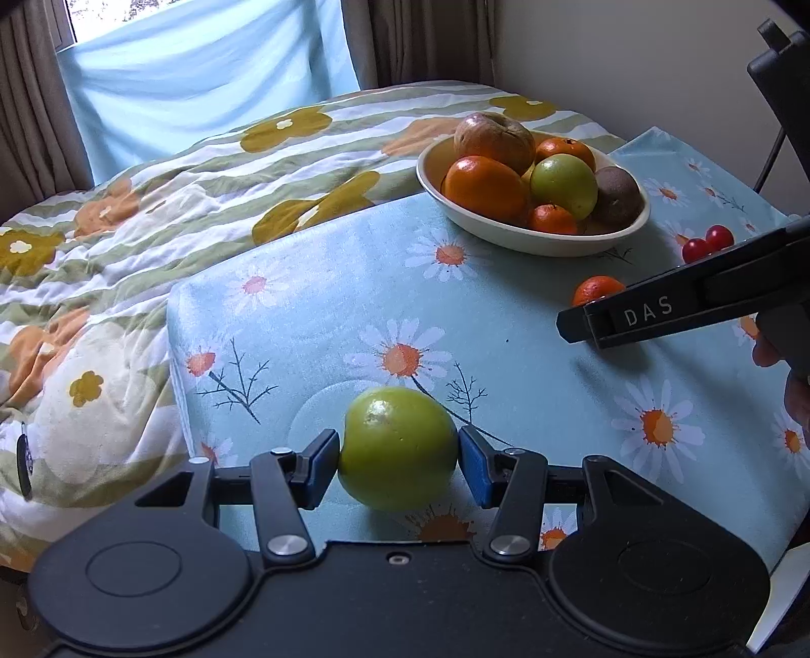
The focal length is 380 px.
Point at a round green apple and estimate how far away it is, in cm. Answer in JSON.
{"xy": [398, 448], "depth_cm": 12.8}
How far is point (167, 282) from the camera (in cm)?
57.5
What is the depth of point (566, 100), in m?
0.978
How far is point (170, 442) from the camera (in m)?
0.409
